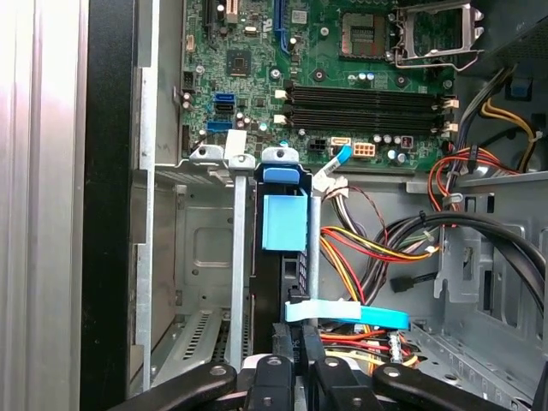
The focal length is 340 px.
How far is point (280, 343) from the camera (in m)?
0.138
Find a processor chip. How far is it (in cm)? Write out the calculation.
Pixel: (362, 30)
Endpoints: (341, 35), (385, 37)
Size in the image = sqrt((385 - 341)^2 + (37 - 35)^2) = 44 px
True size: about 4.0 cm
Distance = focal length * true size / size in the image = 340 * 4.0 / 44 = 30.9 cm
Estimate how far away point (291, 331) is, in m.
0.153
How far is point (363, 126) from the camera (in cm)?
30.1
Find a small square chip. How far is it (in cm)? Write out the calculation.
Pixel: (238, 59)
Endpoints: (238, 50), (238, 75)
Size in the image = 75 - 50 = 25 px
True size: about 2.3 cm
Distance = focal length * true size / size in the image = 340 * 2.3 / 25 = 31.3 cm
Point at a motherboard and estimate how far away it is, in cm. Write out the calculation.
Pixel: (301, 74)
Endpoints: (183, 81), (452, 87)
Size in the image = sqrt((452 - 183)^2 + (87 - 81)^2) = 269 px
True size: about 24.3 cm
Distance = focal length * true size / size in the image = 340 * 24.3 / 269 = 30.7 cm
